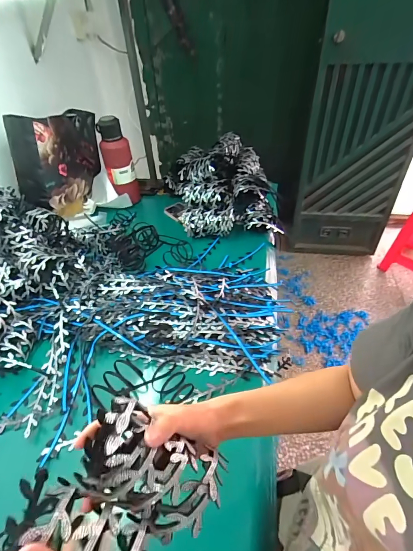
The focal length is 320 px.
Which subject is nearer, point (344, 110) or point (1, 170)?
point (1, 170)

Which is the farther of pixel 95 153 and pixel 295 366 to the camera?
pixel 295 366

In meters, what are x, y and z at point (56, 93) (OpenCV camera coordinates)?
(-0.644, -0.778, 1.351)

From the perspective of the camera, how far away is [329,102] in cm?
157.4

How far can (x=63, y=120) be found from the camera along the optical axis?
0.981m

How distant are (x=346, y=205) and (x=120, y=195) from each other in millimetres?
1318

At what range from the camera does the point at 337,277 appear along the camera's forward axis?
1.875 m

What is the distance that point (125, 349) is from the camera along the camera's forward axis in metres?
0.715

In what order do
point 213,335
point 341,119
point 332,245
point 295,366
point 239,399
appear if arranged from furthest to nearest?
point 332,245 > point 341,119 > point 295,366 > point 213,335 > point 239,399

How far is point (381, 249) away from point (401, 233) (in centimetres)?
28.5

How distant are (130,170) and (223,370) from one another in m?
0.756

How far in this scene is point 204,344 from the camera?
27.66 inches

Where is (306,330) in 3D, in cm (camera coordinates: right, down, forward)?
(51.2, 28.2, 161.1)

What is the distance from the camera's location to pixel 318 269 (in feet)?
6.299

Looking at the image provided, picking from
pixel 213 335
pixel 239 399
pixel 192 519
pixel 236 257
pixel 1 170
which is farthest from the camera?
pixel 1 170

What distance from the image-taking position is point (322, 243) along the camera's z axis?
78.02 inches

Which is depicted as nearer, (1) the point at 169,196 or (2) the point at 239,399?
(2) the point at 239,399

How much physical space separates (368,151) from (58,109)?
1.521m

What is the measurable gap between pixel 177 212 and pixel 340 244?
4.235 ft

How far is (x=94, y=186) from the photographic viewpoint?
1150mm

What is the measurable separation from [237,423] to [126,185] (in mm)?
938

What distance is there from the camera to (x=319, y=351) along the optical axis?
59.80 inches

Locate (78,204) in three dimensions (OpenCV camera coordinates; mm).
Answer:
(-440, -244, 1081)
